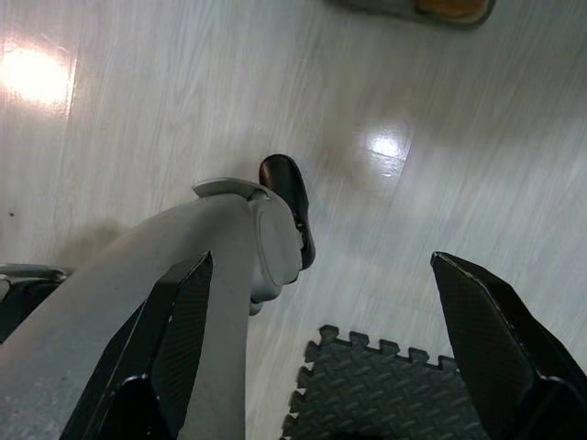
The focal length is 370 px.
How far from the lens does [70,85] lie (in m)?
0.627

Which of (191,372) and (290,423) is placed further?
(290,423)

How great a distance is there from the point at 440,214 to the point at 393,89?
0.222 m

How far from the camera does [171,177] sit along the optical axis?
2.106 feet

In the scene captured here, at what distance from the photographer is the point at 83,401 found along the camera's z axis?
0.208 feet

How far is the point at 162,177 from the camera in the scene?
2.108ft

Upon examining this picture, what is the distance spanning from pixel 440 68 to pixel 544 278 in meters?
0.396

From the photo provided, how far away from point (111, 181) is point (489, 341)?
0.676m

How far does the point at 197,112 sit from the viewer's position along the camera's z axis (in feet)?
2.028

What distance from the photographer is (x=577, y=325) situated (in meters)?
0.647

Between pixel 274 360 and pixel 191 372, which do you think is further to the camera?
pixel 274 360

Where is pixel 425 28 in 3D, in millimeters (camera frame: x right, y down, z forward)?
(205, -288, 572)

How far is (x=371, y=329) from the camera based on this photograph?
0.675 m

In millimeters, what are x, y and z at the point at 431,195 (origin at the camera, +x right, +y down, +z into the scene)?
(232, -32, 621)

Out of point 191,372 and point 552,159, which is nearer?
point 191,372

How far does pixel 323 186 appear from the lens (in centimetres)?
62.4

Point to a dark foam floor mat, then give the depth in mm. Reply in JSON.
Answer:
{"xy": [376, 389], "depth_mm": 683}

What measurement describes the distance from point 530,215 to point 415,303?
0.793ft
